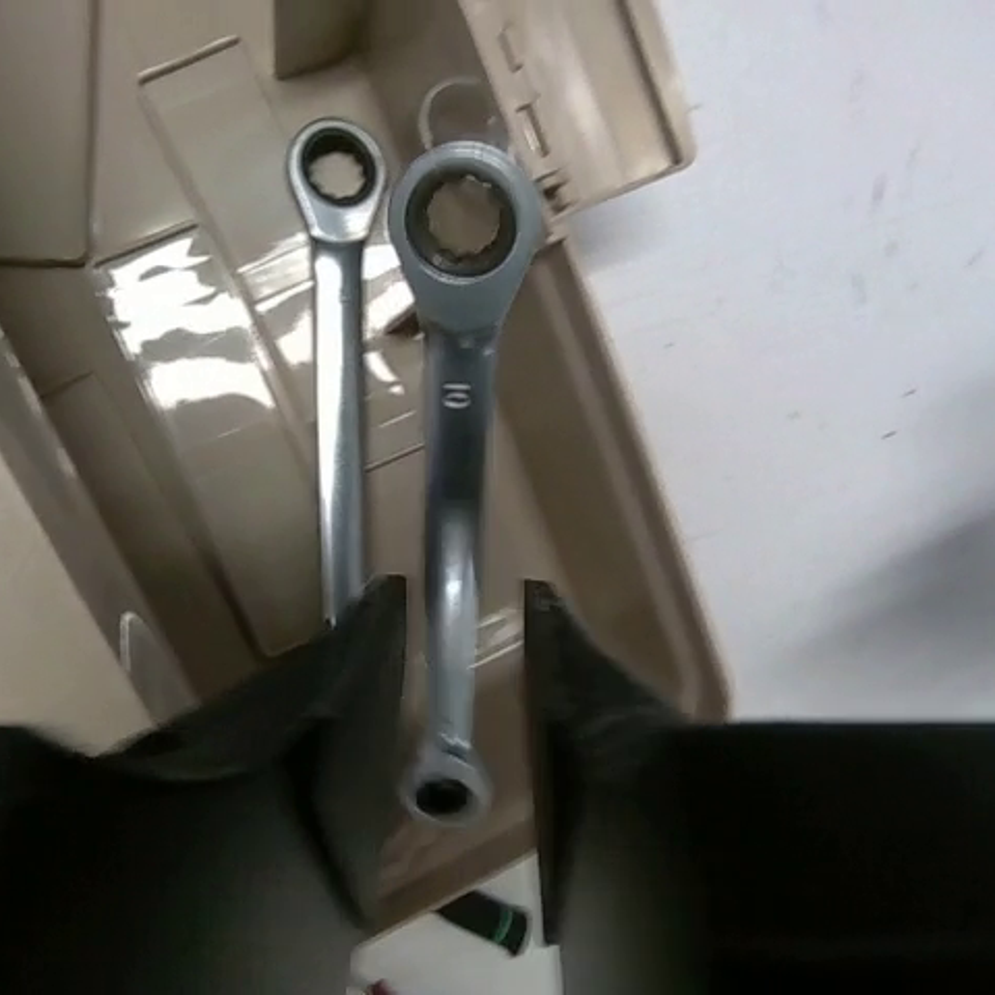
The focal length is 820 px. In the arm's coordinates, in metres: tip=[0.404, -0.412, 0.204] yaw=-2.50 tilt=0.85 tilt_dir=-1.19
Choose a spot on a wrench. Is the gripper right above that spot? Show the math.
Wrench: pixel (463, 295)
Spot straight below the gripper: (463, 596)
Error right in the picture ≈ -0.007 m
Error up in the picture ≈ 0.049 m
Picture right, in the arm's axes = (cos(yaw), sin(yaw)) = (cos(-2.50), sin(-2.50)) = (-0.801, -0.598)
Picture up, in the arm's axes = (-sin(yaw), cos(yaw)) = (0.598, -0.801)
Move = error right × picture right + error up × picture up = -0.007 × (-0.801, -0.598) + 0.049 × (0.598, -0.801) = (0.035, -0.035) m
Target = tip + move = (0.404, -0.412) + (0.035, -0.035) = (0.439, -0.447) m
Length of the move = √(0.035² + (-0.035)²) = 0.049 m
Lined up (within 0.02 m)? 0.049 ≥ 0.02, so no
